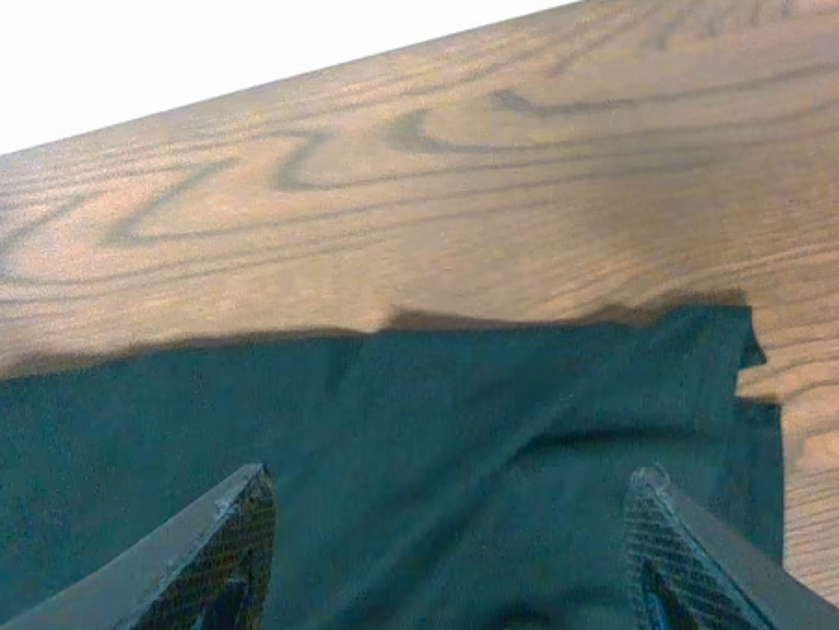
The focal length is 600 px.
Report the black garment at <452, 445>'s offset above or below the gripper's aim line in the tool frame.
Down by 15.9 cm
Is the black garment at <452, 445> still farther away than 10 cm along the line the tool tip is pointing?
Yep
